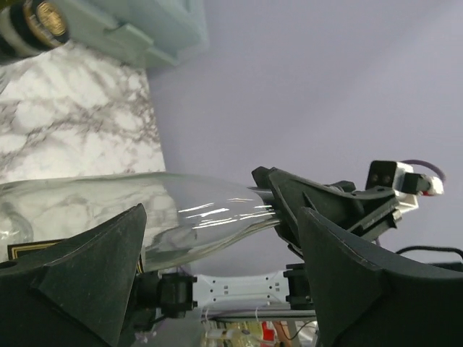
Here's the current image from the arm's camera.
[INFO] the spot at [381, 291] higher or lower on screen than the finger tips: lower
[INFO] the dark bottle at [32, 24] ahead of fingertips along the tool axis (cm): 9.4
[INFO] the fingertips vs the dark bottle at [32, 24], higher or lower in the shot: lower
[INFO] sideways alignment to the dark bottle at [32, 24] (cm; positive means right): -11.2
